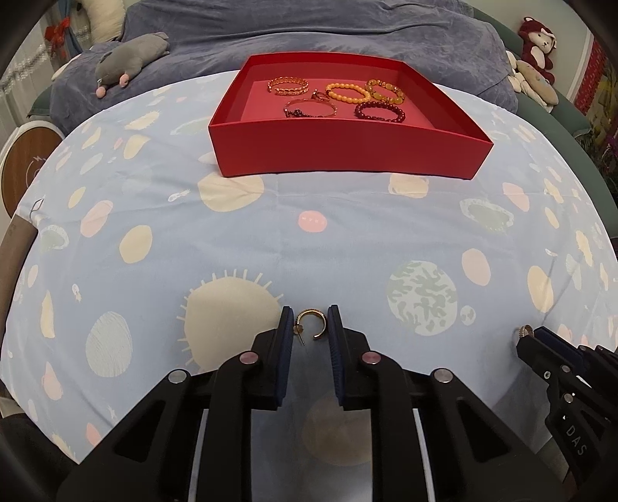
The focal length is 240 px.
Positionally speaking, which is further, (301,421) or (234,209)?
(234,209)

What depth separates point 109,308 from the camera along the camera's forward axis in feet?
0.400

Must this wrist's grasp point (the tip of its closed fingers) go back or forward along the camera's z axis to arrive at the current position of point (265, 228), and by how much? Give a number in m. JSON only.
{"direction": "forward", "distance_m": 0.027}

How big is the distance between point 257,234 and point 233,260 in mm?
23

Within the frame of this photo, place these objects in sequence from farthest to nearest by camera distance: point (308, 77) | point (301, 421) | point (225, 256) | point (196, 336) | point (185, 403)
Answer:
point (308, 77), point (225, 256), point (196, 336), point (301, 421), point (185, 403)

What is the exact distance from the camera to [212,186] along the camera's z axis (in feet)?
0.574

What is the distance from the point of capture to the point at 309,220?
0.530ft

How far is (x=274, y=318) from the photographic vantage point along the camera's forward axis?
0.128 metres

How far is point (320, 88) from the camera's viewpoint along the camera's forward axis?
27.9 cm

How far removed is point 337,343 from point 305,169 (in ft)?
0.453

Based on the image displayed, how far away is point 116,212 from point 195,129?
13.0cm

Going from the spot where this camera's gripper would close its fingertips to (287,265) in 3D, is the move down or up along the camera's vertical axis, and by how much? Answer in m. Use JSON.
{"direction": "up", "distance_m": 0.026}

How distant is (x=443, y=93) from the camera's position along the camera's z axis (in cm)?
20.4

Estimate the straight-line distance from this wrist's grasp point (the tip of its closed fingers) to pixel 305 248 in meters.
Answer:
0.041

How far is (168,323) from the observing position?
0.402 ft

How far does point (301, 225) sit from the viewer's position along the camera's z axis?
15.9 centimetres

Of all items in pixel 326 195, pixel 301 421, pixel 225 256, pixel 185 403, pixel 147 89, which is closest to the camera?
pixel 185 403

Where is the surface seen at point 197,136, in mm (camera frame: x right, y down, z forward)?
(-122, -125, 217)

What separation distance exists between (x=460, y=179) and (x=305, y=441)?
0.248m

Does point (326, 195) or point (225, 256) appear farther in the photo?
point (326, 195)

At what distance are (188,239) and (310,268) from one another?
88 millimetres

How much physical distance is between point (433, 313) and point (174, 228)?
0.188m

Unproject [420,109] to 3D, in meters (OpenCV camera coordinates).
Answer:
(0.154, -0.196, 0.261)

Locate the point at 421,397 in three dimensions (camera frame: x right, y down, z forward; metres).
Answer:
(0.037, 0.049, 0.061)

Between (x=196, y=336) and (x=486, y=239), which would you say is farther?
(x=486, y=239)

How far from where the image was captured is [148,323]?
0.121 m

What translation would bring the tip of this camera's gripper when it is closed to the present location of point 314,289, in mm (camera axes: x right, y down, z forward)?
(3, -12, 7)
